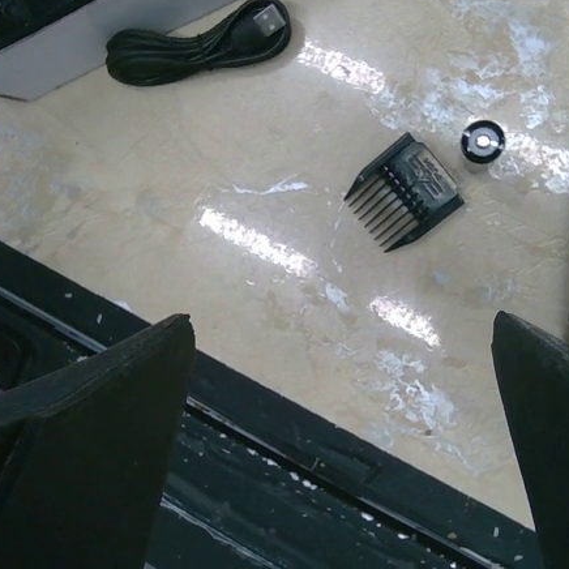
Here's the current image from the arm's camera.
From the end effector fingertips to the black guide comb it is 0.144 m.
